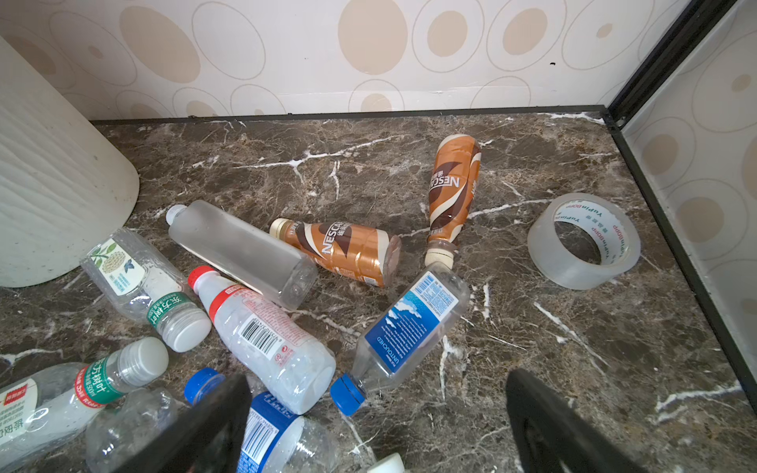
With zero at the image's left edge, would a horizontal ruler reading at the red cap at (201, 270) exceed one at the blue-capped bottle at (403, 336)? No
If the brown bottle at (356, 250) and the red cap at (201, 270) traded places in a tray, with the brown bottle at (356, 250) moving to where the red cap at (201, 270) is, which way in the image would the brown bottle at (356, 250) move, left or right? Left
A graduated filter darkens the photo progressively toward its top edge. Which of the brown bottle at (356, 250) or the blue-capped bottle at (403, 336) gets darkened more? The brown bottle
